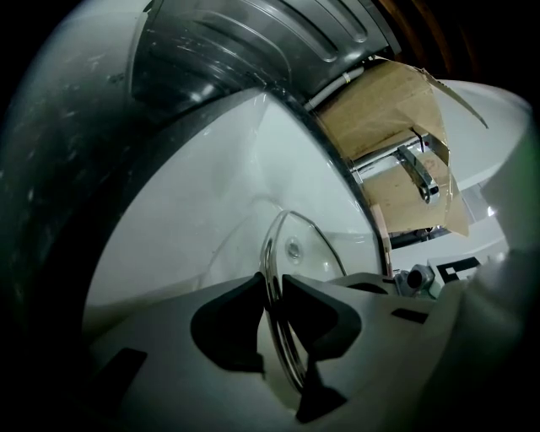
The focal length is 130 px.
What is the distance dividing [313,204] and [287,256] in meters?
0.121

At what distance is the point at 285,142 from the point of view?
0.168 m

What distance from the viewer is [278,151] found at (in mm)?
180

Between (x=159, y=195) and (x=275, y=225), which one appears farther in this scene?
(x=275, y=225)

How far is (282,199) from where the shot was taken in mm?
251

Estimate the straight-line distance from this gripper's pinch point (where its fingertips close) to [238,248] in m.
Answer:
0.102

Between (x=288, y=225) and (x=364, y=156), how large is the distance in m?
0.226

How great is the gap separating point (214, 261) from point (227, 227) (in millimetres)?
54

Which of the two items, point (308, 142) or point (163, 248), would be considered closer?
point (163, 248)

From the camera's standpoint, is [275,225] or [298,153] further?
[275,225]

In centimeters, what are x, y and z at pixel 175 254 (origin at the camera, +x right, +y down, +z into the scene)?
(-11.3, 4.8, 12.8)

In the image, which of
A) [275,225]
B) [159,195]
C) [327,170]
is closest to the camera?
[159,195]

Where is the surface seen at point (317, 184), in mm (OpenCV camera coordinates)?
(85, -55, 218)

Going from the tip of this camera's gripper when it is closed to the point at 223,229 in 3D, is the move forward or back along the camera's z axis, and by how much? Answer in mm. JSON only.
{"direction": "forward", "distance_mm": 71}

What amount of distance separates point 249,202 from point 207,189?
0.078 m

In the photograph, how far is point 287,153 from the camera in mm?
182

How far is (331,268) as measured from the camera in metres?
0.312

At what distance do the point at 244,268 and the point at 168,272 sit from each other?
0.108m

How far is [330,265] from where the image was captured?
31.5 cm

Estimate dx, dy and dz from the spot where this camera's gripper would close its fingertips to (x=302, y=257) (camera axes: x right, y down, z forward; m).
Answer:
(0.065, 0.046, 0.168)

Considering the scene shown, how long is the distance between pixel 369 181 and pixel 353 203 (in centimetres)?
12.9

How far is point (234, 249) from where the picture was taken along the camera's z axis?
0.620 ft

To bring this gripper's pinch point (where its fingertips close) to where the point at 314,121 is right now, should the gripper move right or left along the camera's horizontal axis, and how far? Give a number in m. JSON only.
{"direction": "right", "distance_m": 0.047}

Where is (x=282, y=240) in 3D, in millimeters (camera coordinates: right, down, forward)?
(24, 52, 257)

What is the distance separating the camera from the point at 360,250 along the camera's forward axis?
31.8cm

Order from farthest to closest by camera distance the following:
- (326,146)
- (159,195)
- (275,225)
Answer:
(275,225) > (326,146) > (159,195)

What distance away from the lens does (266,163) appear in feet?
0.640
